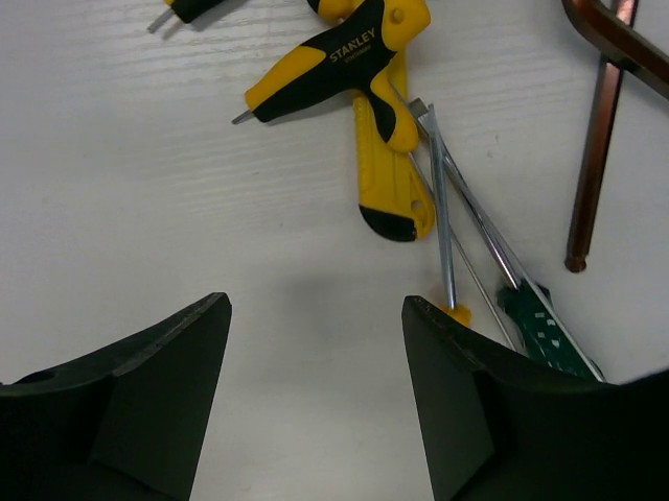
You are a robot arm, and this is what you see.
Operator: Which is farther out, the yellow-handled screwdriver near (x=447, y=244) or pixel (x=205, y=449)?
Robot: For the yellow-handled screwdriver near (x=447, y=244) versus pixel (x=205, y=449), the deeper object is pixel (x=205, y=449).
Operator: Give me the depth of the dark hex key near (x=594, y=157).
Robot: Looking through the camera, the dark hex key near (x=594, y=157) is about 18.1 centimeters away.
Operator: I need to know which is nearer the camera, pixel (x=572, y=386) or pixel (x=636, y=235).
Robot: Comparing pixel (x=572, y=386) and pixel (x=636, y=235), the smaller distance from the camera belongs to pixel (x=572, y=386).
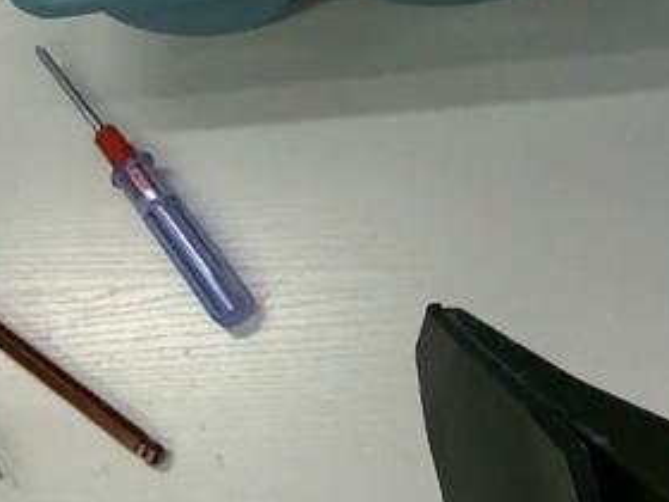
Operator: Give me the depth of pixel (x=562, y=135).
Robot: Looking through the camera, pixel (x=562, y=135) is about 42.8 centimeters away.
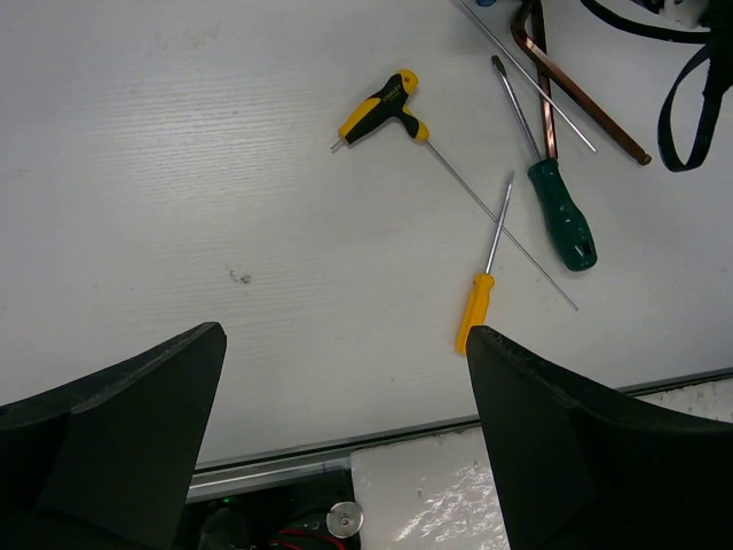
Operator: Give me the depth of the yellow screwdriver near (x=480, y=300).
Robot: Looking through the camera, the yellow screwdriver near (x=480, y=300) is about 36.6 centimeters away.
